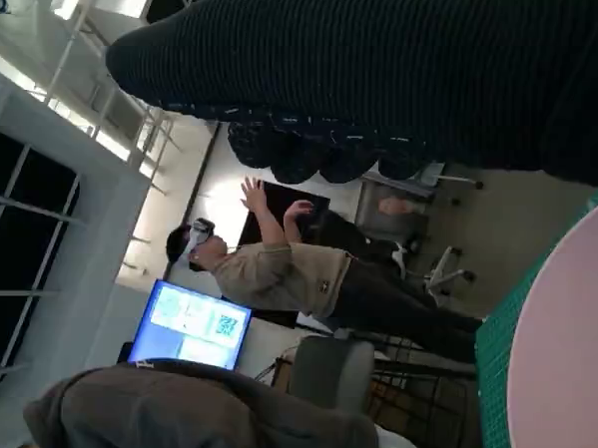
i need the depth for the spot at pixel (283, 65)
The camera is 7.1 centimetres from the spot at pixel (283, 65).
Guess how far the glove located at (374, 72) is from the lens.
Close to 6.6 centimetres.
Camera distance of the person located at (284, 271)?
The person located at (284, 271) sits about 143.3 centimetres away.
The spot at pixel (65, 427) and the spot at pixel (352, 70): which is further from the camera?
Looks like the spot at pixel (65, 427).
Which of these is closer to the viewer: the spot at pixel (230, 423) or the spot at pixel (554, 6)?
The spot at pixel (554, 6), I think.
